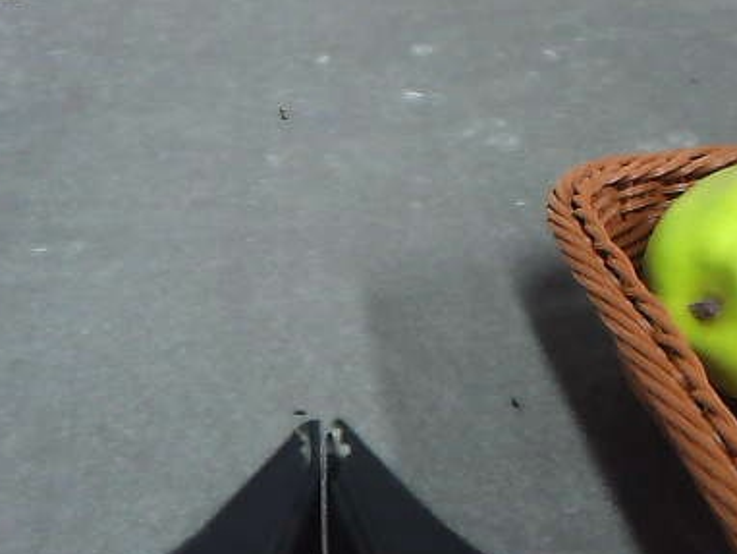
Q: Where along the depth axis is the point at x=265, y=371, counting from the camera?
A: 31.9 cm
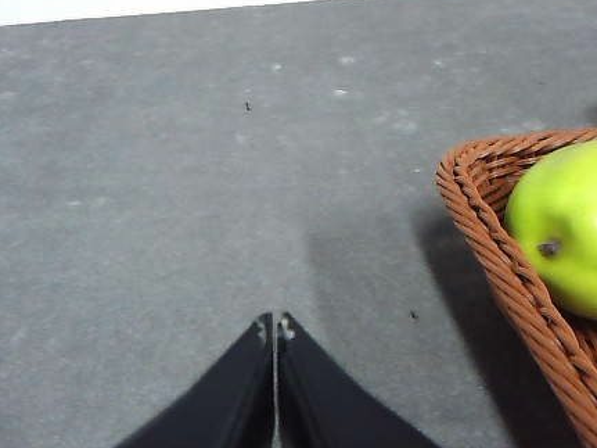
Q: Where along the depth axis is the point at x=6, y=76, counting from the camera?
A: 58.2 cm
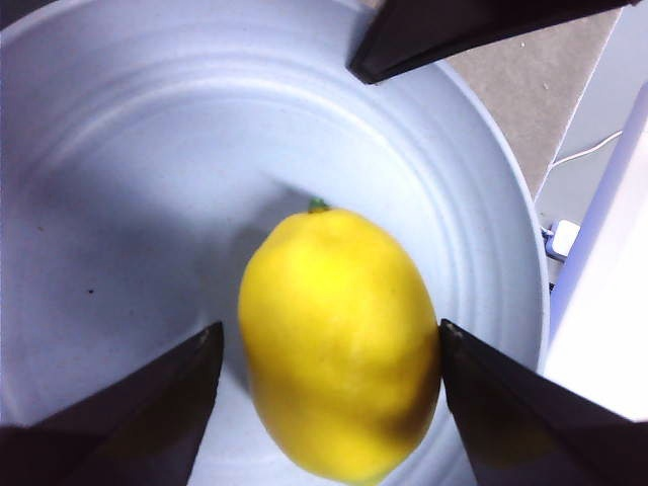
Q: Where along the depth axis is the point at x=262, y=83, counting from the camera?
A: 18.3 cm
